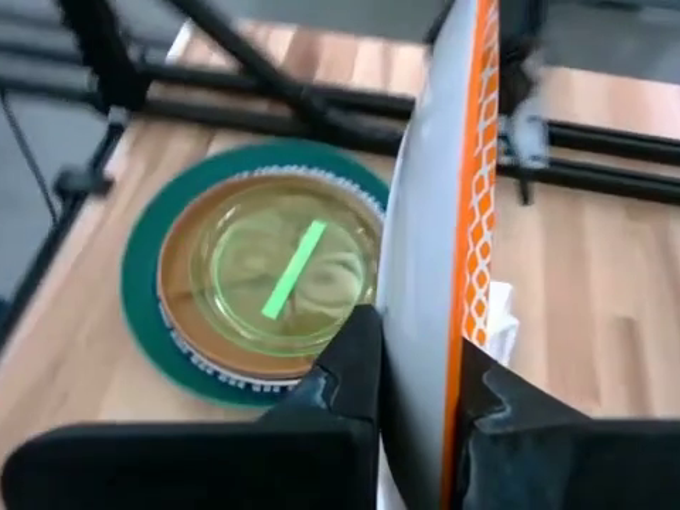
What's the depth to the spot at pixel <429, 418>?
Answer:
7.5 cm.
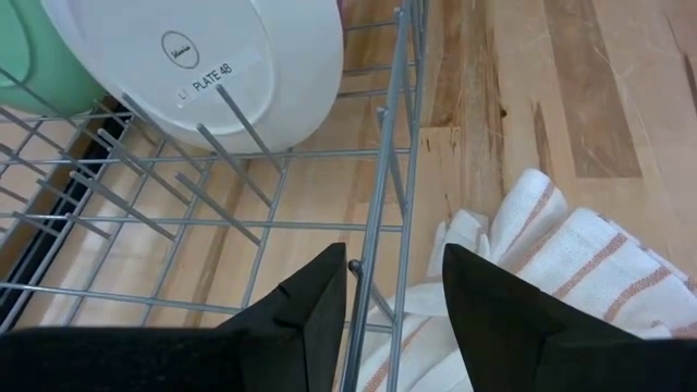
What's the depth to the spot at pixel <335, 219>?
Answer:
30.7 cm.
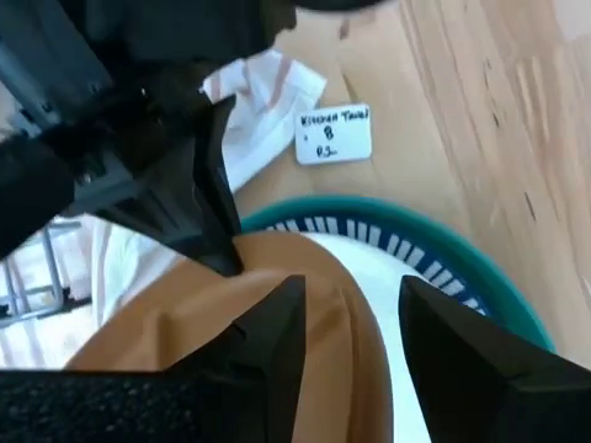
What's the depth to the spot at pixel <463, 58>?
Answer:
22.9 cm.
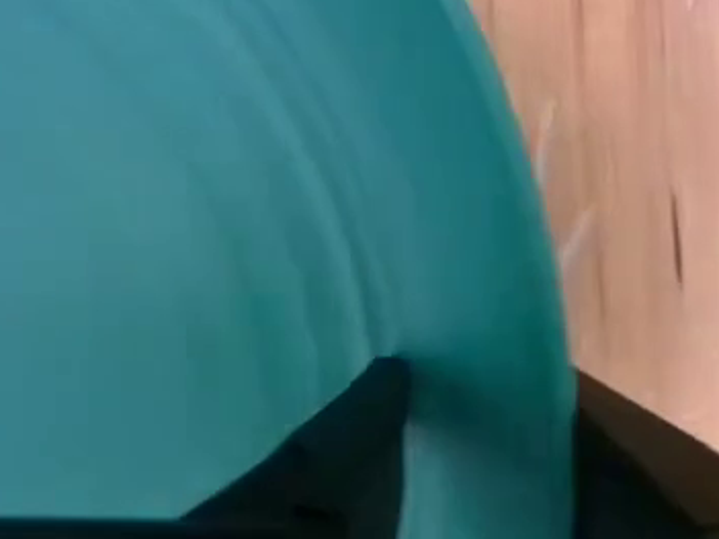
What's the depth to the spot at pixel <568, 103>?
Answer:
11.1 cm.
